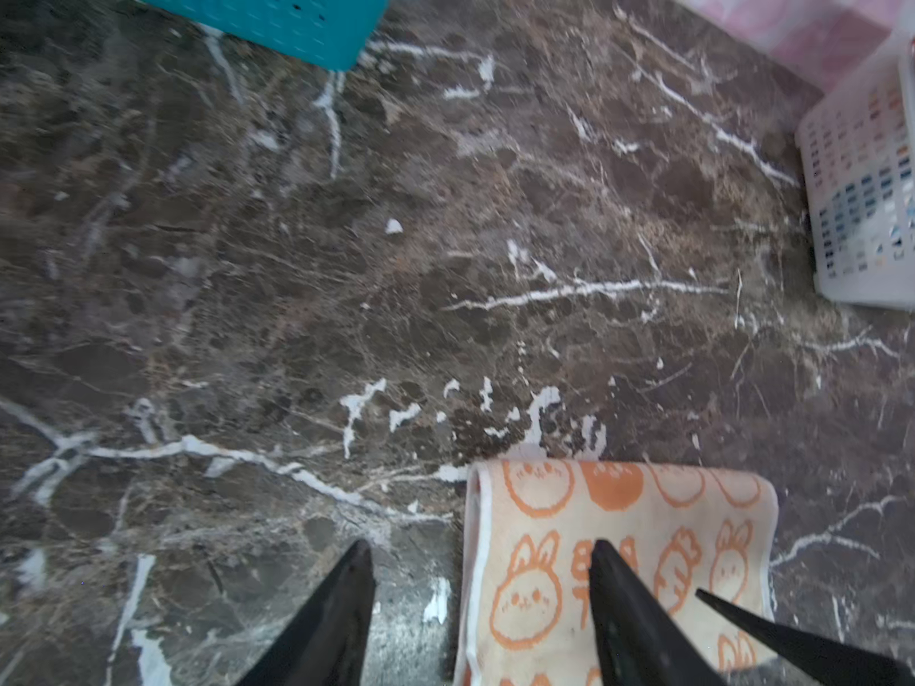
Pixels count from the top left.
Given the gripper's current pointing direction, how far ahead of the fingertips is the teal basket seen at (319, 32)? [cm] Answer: Approximately 18.7 centimeters
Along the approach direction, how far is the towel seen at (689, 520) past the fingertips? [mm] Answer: Approximately 135 millimeters
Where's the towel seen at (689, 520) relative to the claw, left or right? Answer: Right
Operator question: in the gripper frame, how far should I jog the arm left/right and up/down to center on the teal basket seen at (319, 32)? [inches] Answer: Left by 3.1 inches, up by 5.2 inches
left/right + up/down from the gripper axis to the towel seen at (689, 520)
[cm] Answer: Right by 15.9 centimeters, down by 14.9 centimeters
